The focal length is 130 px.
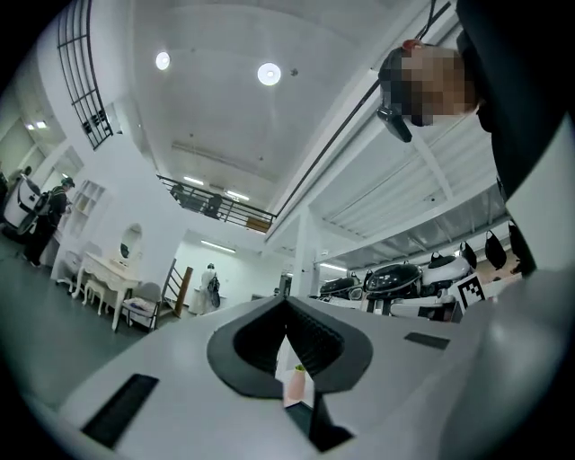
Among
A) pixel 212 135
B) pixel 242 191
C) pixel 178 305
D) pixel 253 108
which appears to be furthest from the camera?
pixel 242 191

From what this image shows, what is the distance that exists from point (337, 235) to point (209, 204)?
3.897 metres

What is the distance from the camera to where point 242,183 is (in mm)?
6351

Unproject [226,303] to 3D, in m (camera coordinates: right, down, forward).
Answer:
(-1.911, 2.371, 3.925)

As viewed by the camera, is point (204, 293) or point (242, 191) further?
point (242, 191)

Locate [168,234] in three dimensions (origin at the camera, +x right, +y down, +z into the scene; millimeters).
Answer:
(-1972, 54, 1873)

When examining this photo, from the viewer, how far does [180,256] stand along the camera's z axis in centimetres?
379.7

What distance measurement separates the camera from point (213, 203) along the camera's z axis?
13.563ft

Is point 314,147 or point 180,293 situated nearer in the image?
point 180,293

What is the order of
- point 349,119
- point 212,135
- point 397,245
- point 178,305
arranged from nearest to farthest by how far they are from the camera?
point 397,245 < point 349,119 < point 178,305 < point 212,135

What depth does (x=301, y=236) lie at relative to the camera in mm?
1756

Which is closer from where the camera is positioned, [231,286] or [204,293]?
[204,293]

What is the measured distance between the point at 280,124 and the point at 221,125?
2131 millimetres

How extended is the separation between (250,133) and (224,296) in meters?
5.568

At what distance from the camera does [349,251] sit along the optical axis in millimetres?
1015

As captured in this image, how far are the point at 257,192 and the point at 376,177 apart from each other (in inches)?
238.13

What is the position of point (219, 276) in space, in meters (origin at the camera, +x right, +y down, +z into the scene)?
(-2.197, 1.524, 4.156)

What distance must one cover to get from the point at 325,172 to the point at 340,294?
4.699 feet

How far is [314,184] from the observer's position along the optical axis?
6.163 feet

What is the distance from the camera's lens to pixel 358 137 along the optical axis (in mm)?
1126

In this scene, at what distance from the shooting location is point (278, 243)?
3.334m

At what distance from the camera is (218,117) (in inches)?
138.21

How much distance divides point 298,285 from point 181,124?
6.622 m
